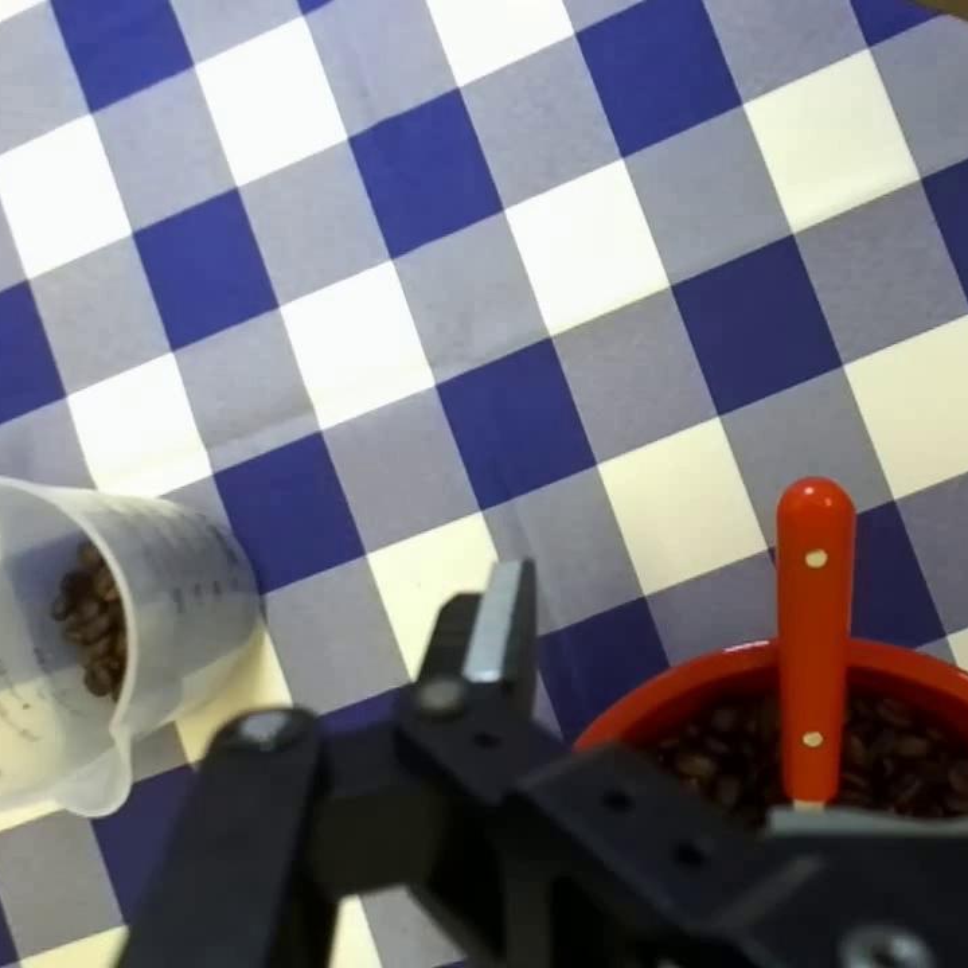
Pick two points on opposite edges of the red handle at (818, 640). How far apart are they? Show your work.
Physical span ≈ 1.7 cm
Edge pixels: (779, 640), (849, 640)
Span in the image = 849 − 779 = 70 px
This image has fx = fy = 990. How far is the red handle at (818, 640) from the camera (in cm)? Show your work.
Depth = focal length × physical span ÷ span in the image = 990 × 1.7 ÷ 70 = 24.0 cm
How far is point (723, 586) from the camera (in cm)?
30.8
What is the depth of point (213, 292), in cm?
33.2
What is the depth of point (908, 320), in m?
0.301
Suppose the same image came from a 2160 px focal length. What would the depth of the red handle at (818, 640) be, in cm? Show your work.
Depth = focal length × physical span ÷ span in the image = 2160 × 1.7 ÷ 70 = 52.5 cm
